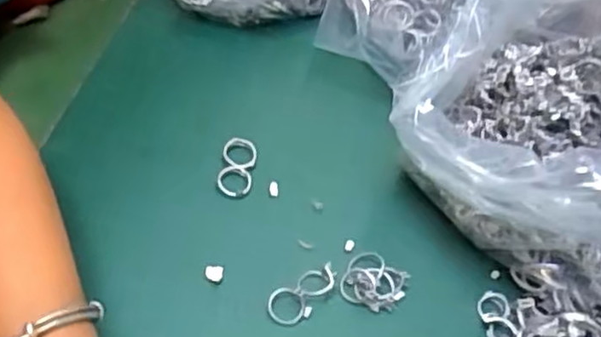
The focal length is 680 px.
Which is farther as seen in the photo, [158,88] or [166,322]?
[158,88]

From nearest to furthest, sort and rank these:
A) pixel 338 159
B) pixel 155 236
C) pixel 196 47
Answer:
pixel 155 236
pixel 338 159
pixel 196 47

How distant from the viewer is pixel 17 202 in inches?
12.26

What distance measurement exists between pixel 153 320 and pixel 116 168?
0.358 ft

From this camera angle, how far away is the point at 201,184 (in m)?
0.44

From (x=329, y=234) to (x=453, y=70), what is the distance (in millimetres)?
125

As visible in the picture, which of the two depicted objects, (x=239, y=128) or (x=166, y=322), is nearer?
(x=166, y=322)

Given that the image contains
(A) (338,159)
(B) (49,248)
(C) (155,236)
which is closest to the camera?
(B) (49,248)

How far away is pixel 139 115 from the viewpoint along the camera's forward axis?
458 mm

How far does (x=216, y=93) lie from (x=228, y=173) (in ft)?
0.25

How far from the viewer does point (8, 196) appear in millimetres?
309

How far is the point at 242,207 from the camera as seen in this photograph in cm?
43.2

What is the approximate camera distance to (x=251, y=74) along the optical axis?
509 mm

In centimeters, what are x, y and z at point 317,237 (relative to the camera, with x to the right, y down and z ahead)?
(0.9, 4.3, 42.4)

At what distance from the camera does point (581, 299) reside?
0.40m

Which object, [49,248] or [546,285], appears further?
[546,285]

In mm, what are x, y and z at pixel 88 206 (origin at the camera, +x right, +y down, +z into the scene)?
(-132, 24, 410)

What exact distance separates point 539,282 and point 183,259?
0.675 ft

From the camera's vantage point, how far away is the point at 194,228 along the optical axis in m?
0.42

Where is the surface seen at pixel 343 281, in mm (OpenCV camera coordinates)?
(24, 66, 404)

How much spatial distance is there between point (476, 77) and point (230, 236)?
0.592 ft

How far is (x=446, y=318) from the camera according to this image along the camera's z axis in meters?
0.41

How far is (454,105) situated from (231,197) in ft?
0.49
